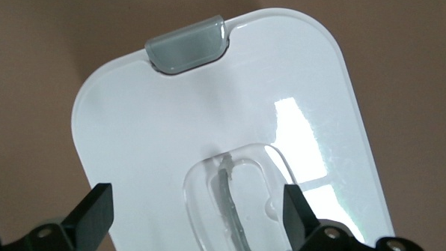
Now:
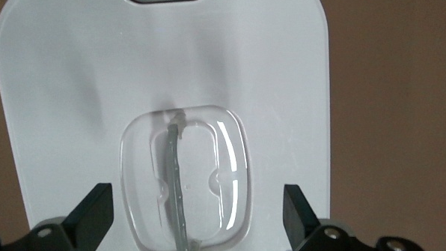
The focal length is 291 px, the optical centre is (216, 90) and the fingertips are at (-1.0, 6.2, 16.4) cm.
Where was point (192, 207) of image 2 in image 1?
[256, 236]
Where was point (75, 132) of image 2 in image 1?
[145, 189]
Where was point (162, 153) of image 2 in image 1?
[219, 193]
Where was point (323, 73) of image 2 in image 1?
[346, 93]
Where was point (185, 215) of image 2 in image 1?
[249, 244]
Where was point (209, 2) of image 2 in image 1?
[229, 59]
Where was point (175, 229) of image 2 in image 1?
out of view
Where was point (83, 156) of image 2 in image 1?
[155, 207]
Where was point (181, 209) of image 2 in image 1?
[244, 240]
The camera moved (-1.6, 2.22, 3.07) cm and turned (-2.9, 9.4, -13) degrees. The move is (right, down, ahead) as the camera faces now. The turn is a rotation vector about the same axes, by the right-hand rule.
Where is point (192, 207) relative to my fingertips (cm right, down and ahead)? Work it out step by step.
Match in image 1: (256, 236)
Lens distortion: small
Without the rotation = (256, 236) rotated by (2.9, -9.4, 13) degrees = (177, 218)
Parallax in x = 177 - 192 = -15 px
Pixels from centre = 177 - 216 = -39 px
Depth = (focal length * move right - pixels from centre * move ahead) / parallax = (291 * (-1.6) - (-39) * 3.07) / (-15) = (-465.6 - (-119.73)) / (-15) = -345.87 / (-15) = 23.1 cm
Right of the camera = (x - centre x) * depth / focal length = (192 - 216) * 23.1 / 291 = -1.9 cm
Down from the camera = (y - centre y) * depth / focal length = (207 - 90) * 23.1 / 291 = 9.3 cm
Offset = (right, down, depth) - fingertips = (-1.9, 9.3, 23.1) - (-1.0, 6.2, 16.4) = (-0.9, 3.1, 6.7) cm
Between the fingers? no
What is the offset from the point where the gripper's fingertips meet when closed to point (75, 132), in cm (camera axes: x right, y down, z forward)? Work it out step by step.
Match in image 1: (145, 189)
Lens distortion: small
Without the rotation = (145, 189) rotated by (2.9, -9.4, 13) degrees = (73, 154)
Parallax in y = 154 - 132 = 22 px
Pixels from centre = 154 - 90 = 64 px
Depth = (focal length * move down - pixels from centre * move ahead) / parallax = (291 * 2.22 - 64 * 3.07) / 22 = (646.02 - 196.48) / 22 = 449.54 / 22 = 20.4 cm
Right of the camera = (x - centre x) * depth / focal length = (75 - 216) * 20.4 / 291 = -9.9 cm
Down from the camera = (y - centre y) * depth / focal length = (132 - 90) * 20.4 / 291 = 2.9 cm
Offset = (right, down, depth) - fingertips = (-9.9, 2.9, 20.4) - (-1.0, 6.2, 16.4) = (-8.9, -3.3, 4.0) cm
Between the fingers? no
